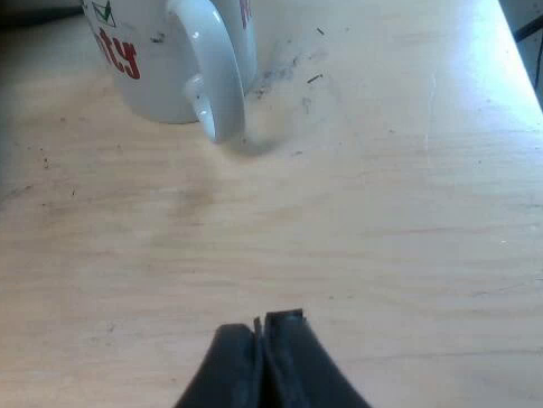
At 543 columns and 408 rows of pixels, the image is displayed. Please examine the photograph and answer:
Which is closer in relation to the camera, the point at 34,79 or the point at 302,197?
the point at 302,197

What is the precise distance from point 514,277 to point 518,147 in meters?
0.073

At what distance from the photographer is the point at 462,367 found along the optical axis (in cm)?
28.0

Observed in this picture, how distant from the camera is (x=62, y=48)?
1.350 ft

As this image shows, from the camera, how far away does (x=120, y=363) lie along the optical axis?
294 mm

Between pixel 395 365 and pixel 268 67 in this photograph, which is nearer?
pixel 395 365

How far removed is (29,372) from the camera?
11.61 inches

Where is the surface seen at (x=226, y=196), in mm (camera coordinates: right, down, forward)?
(-22, -4, 340)

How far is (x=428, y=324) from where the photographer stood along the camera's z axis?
293 millimetres

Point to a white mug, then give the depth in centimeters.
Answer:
(161,31), 31.1 centimeters

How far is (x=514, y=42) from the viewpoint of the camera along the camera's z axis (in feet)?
1.256

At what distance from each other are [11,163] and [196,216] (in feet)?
0.361

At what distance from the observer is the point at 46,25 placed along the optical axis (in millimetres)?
425

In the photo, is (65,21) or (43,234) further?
(65,21)

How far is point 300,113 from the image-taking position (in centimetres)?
36.6

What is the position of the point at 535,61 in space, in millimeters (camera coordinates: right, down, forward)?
(537, -291, 1428)

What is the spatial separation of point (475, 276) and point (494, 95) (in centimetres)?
10.8

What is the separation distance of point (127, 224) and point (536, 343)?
0.631ft
